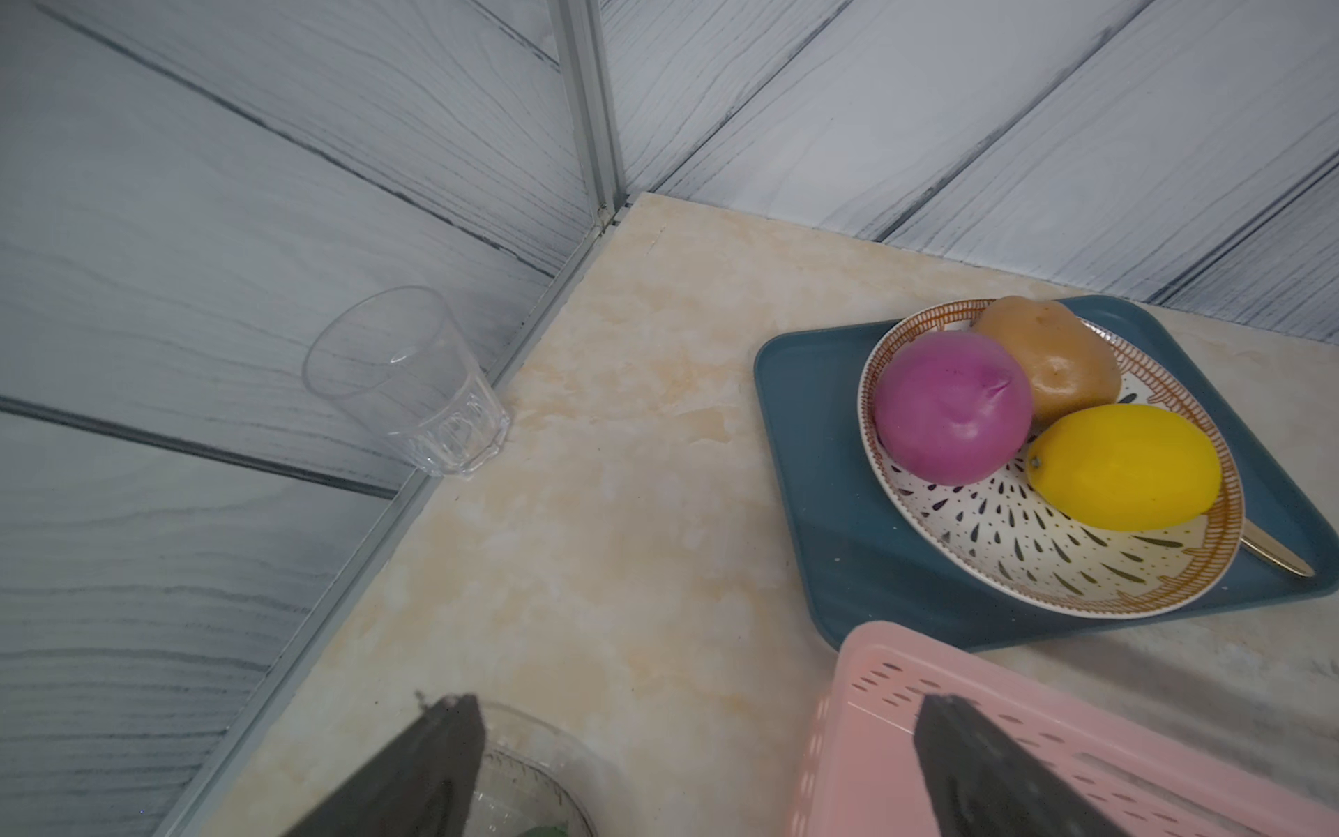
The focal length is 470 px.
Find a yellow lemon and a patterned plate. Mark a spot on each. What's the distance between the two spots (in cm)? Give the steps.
Yellow lemon: at (1128, 465), depth ≈ 23.5 cm
Patterned plate: at (1016, 542), depth ≈ 26.9 cm
Gap across the image ≈ 5.5 cm
Depth gap = 26.9 - 23.5 = 3.4 cm
Straight-line distance = sqrt(gap across the image^2 + depth gap^2) = sqrt(5.5^2 + 3.4^2) = 6.5 cm
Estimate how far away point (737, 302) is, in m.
0.393
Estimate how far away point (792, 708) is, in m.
0.238
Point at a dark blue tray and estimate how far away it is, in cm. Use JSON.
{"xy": [810, 434], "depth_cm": 31.8}
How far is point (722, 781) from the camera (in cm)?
22.3
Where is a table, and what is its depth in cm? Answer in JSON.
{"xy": [615, 507], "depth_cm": 29.8}
